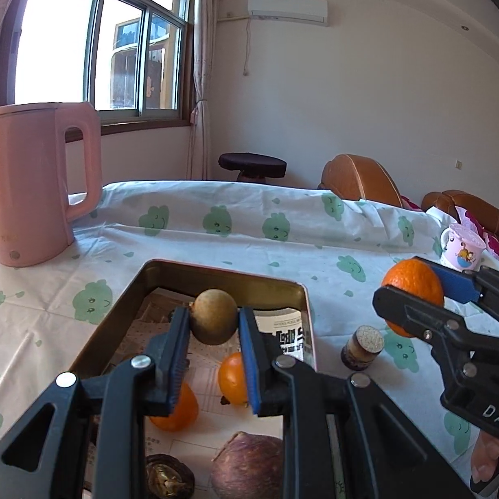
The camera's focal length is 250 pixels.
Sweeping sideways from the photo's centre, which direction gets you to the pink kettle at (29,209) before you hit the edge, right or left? Left.
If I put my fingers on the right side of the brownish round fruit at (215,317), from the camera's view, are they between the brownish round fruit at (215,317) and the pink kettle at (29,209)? No.
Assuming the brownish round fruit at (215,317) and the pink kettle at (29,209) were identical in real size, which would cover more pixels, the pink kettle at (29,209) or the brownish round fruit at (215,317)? The brownish round fruit.
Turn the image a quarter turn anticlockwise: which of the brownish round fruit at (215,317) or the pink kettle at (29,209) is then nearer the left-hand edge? The pink kettle.
